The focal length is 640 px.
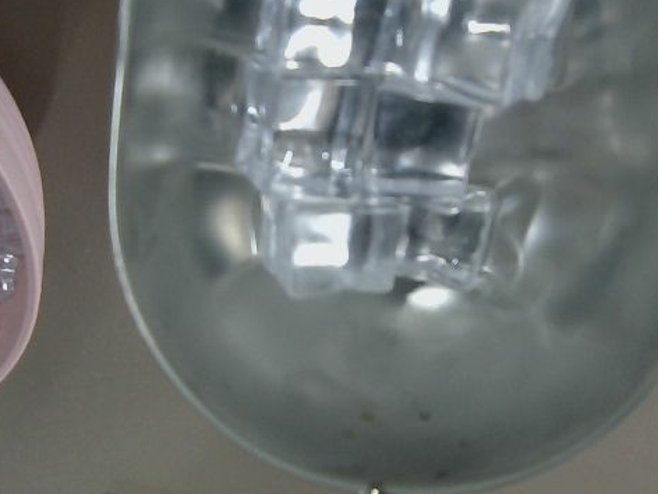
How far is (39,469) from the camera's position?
17.20 inches

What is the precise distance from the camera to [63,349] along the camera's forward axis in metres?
0.373

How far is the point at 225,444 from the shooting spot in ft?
1.442

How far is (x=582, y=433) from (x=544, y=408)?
0.44 inches

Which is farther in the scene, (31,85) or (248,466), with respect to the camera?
(248,466)

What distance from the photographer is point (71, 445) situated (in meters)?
0.425

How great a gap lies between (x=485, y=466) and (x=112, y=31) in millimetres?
222

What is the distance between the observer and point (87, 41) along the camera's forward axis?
0.267 m

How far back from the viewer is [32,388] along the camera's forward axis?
389 mm

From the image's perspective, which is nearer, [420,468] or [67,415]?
[420,468]

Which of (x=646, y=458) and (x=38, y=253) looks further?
(x=646, y=458)

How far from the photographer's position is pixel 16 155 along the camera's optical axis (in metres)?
0.209

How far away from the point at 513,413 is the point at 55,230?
24.8cm

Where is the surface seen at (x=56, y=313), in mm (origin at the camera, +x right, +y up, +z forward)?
(-148, -36, 356)

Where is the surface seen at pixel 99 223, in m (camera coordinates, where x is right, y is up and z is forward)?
(-0.114, 0.012, 0.323)

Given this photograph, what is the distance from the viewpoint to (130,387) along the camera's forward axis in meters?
0.397

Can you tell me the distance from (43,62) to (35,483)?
306 millimetres
